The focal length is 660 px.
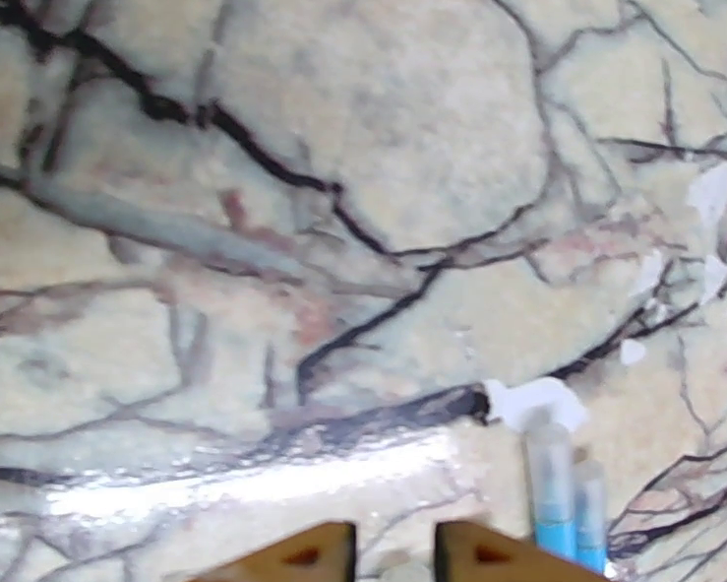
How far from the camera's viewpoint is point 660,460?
25.7 centimetres

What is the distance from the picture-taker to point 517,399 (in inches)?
8.25

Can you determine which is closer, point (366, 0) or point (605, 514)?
point (366, 0)

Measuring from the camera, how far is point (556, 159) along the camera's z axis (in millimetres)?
195

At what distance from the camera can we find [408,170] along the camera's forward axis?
17.4 cm

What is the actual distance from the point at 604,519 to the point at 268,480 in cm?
13.2

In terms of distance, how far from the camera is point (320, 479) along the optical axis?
0.183m

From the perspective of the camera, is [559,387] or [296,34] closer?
[296,34]

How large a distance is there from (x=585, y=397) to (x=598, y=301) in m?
0.035

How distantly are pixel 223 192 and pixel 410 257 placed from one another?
55 millimetres

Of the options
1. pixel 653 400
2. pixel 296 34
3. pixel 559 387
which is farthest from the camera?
pixel 653 400

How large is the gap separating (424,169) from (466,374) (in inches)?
2.51

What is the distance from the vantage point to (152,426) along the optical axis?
0.520 feet

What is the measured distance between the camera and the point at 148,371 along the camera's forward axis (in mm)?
155

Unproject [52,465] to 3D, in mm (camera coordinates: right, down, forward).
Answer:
(-79, 46, 149)

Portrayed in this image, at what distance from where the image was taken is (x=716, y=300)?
252 mm

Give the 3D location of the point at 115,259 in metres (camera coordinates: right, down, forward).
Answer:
(-0.058, -0.006, 0.146)

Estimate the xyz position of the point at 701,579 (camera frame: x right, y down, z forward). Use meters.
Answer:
(0.190, 0.173, 0.312)

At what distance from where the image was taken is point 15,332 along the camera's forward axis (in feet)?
0.455

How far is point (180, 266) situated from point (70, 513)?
7.4cm

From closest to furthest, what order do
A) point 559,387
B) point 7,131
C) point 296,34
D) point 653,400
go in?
point 7,131 < point 296,34 < point 559,387 < point 653,400

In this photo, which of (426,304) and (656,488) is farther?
(656,488)

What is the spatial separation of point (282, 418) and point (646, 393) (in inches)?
5.87
